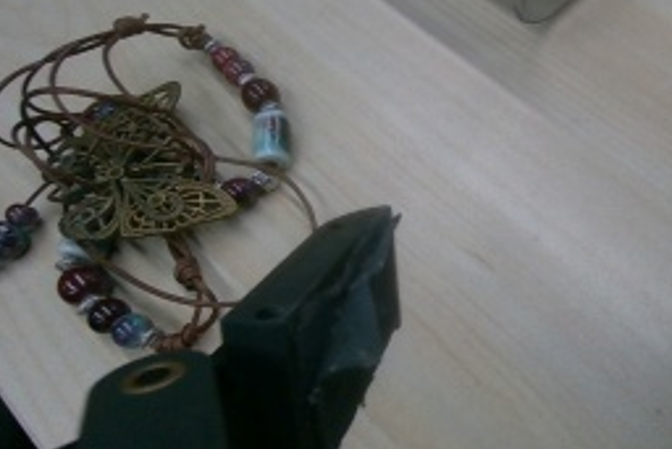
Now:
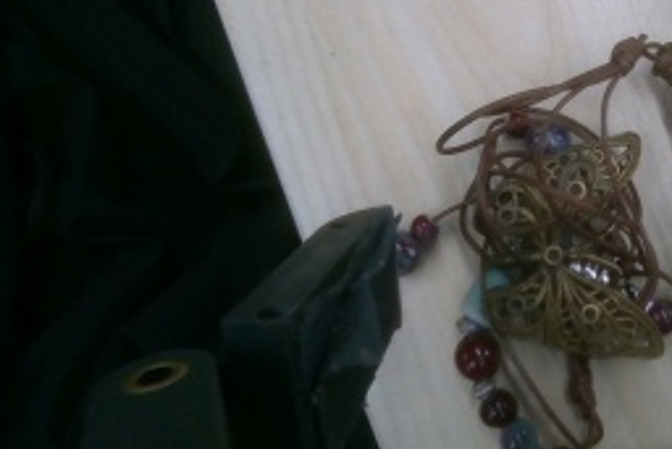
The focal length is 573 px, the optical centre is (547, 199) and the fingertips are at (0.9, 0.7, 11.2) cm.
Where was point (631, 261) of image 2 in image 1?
[187, 156]
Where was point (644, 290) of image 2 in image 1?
[206, 171]
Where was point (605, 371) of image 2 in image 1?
[200, 246]
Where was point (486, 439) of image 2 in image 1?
[102, 341]
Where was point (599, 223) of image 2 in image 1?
[155, 142]
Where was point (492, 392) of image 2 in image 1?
[95, 302]
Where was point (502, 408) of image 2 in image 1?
[109, 310]
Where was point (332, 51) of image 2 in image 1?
out of view
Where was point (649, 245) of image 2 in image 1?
[201, 142]
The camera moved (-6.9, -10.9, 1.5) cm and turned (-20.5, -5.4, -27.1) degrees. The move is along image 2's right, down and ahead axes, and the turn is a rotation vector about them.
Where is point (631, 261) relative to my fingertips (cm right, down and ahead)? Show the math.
Same point in image 1: (187, 156)
Lens distortion: small
Corrected for the turn = (187, 156) rotated by (20.5, 5.4, 27.1) degrees = (324, -221)
Parallax in y = -221 - 261 = -482 px
Pixels from centre = -221 - 199 = -420 px
Depth = (focal length * move down - pixels from centre * move ahead) / parallax = (573 * (-10.9) - (-420) * 1.5) / (-482) = (-6245.7 - (-630)) / (-482) = -5615.7 / (-482) = 11.7 cm
Right of the camera = (x - centre x) * depth / focal length = (631 - 547) * 11.7 / 573 = 1.7 cm
Down from the camera = (y - centre y) * depth / focal length = (261 - 199) * 11.7 / 573 = 1.3 cm
From the fingertips = (right, down, depth) - fingertips = (1.7, 1.3, 11.7) - (0.9, 0.7, 11.2) = (0.8, 0.6, 0.5) cm
Between the fingers? yes
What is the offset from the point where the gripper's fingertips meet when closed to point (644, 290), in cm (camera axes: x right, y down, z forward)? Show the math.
Same point in image 1: (206, 171)
Lens distortion: small
Corrected for the turn = (206, 171) rotated by (20.5, 5.4, 27.1) degrees = (338, -193)
Parallax in y = -193 - 290 = -483 px
Pixels from centre = -193 - 199 = -392 px
Depth = (focal length * move down - pixels from centre * move ahead) / parallax = (573 * (-10.9) - (-392) * 1.5) / (-483) = (-6245.7 - (-588)) / (-483) = -5657.7 / (-483) = 11.7 cm
Right of the camera = (x - centre x) * depth / focal length = (644 - 547) * 11.7 / 573 = 2.0 cm
Down from the camera = (y - centre y) * depth / focal length = (290 - 199) * 11.7 / 573 = 1.9 cm
From the fingertips = (right, down, depth) - fingertips = (2.0, 1.9, 11.7) - (0.9, 0.7, 11.2) = (1.1, 1.2, 0.5) cm
Between the fingers? maybe
